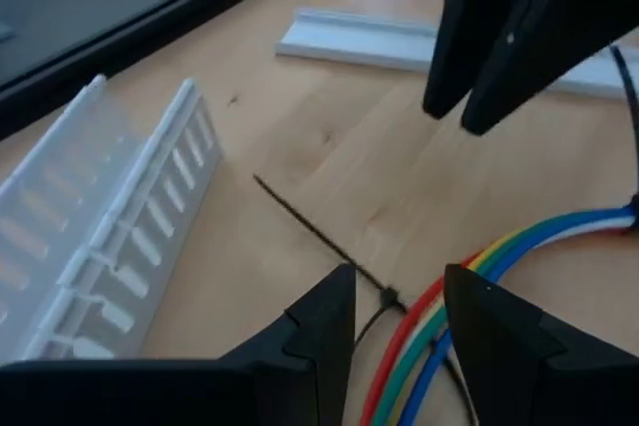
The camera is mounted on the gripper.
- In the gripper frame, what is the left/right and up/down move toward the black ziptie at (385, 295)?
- 4 millimeters left, then 31 millimeters down.
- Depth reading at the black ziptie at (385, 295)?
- 162 millimeters.
